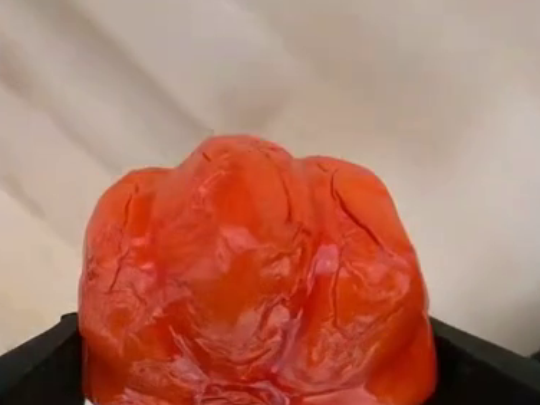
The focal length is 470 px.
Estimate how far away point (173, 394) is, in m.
0.088
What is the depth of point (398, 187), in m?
0.192
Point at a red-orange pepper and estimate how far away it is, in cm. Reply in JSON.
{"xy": [250, 299], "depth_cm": 7.7}
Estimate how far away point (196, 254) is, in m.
0.080
